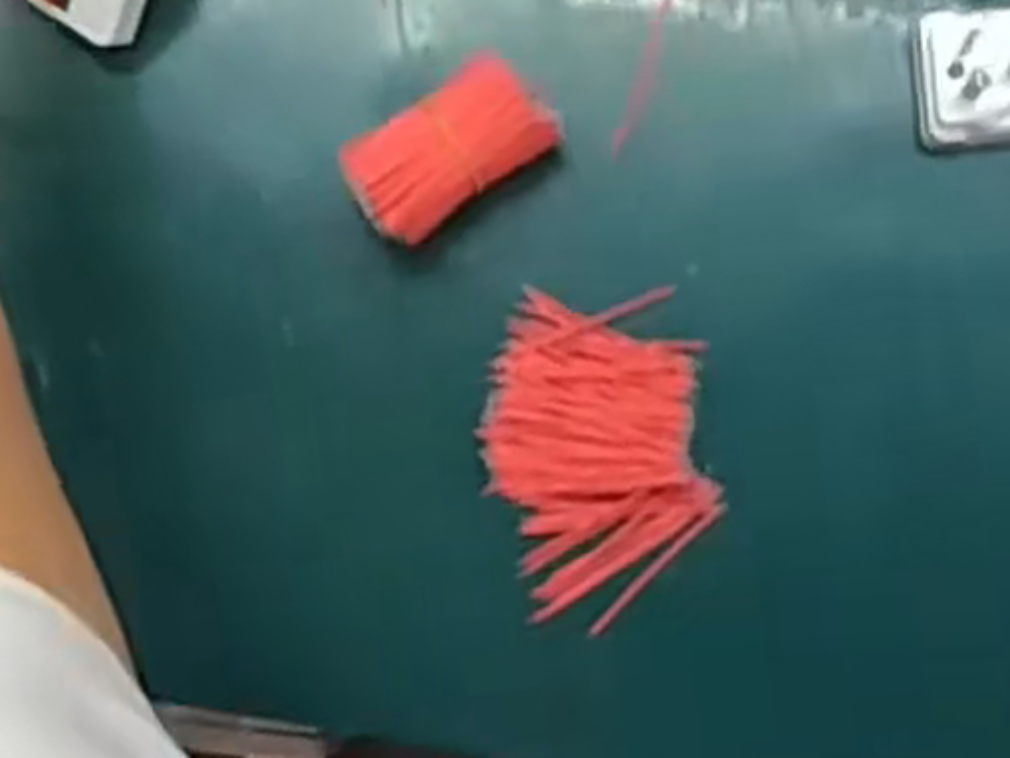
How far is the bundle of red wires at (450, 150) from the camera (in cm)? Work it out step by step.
Opposite edges: (361, 211), (531, 90)
Physical size ≈ 6.1 cm
Size in pixels = √((531 − 361)² + (211 − 90)²) = 209 px
Focal length ≈ 1470 px
Distance = focal length × physical size ÷ size in pixels = 1470 × 6.1 ÷ 209 = 42.9 cm
